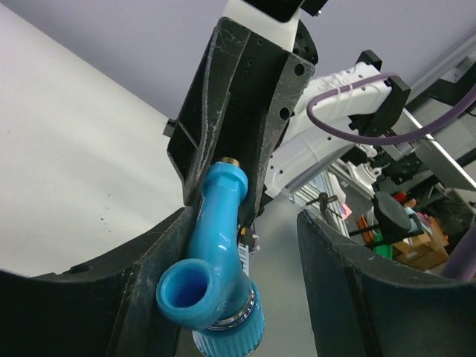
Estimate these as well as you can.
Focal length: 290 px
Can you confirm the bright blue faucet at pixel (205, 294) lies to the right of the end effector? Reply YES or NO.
NO
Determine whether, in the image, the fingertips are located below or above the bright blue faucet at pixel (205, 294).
above
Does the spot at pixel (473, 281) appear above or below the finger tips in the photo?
below
